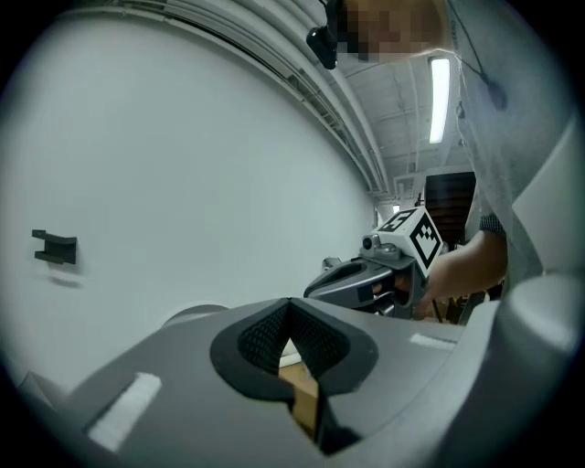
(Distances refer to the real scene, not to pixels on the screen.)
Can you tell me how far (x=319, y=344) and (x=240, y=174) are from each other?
714 millimetres

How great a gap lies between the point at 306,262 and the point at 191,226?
2.412 ft

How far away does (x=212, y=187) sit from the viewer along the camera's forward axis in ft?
1.75

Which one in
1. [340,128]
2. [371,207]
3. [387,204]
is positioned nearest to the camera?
[340,128]

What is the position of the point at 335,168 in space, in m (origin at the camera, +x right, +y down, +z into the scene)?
(0.433, -0.661, 1.277)

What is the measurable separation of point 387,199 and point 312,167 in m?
2.52

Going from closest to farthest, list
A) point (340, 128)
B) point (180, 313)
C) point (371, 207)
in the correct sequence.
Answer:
1. point (180, 313)
2. point (340, 128)
3. point (371, 207)

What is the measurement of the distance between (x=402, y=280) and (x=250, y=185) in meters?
0.70

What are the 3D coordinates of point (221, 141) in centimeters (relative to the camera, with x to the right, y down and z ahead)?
(-33.7, -44.8, 54.7)

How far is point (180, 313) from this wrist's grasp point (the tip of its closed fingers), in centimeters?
37.4

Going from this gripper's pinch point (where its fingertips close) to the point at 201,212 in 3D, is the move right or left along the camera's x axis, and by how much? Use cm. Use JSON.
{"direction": "left", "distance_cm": 37.9}

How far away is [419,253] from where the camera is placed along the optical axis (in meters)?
0.12

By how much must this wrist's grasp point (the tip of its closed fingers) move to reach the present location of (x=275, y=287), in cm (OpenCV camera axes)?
(-10.2, 25.6, 65.8)

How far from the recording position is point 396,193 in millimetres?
2456

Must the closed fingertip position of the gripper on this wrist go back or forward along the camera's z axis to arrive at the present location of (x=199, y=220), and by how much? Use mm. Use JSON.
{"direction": "forward", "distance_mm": 393}

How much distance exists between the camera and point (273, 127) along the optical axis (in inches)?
29.84

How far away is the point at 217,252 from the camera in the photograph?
0.55 m

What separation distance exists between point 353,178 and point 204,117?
1.65 meters

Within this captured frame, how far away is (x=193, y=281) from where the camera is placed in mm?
476

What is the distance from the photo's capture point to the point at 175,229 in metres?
0.44

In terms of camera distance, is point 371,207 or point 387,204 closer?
point 371,207

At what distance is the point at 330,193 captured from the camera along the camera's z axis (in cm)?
119.8

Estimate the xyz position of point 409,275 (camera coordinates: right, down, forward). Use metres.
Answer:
(0.140, 0.050, 0.133)

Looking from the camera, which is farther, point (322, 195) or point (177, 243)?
point (322, 195)

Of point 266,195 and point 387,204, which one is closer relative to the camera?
point 266,195

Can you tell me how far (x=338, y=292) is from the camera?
13.3 centimetres

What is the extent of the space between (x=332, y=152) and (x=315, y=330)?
5.040ft
